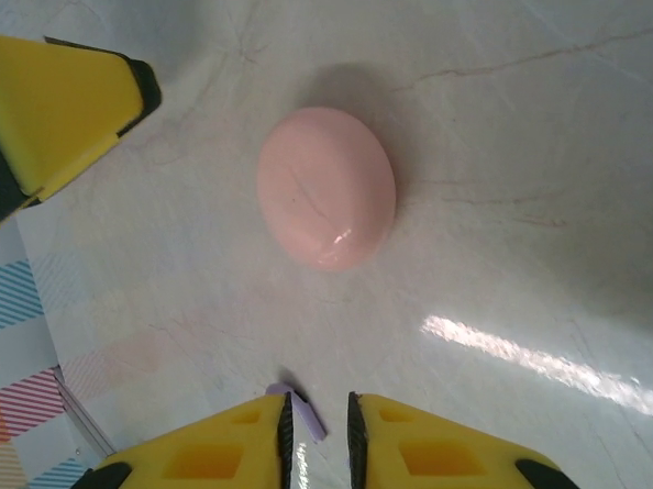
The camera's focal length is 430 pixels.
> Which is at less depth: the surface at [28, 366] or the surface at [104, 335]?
the surface at [104, 335]
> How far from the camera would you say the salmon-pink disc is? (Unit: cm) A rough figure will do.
12 cm
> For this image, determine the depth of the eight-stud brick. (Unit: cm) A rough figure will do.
I don't see the eight-stud brick anywhere in the frame.
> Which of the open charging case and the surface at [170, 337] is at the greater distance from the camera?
I don't see any open charging case in this image.
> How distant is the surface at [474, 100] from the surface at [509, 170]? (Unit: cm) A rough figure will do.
2 cm
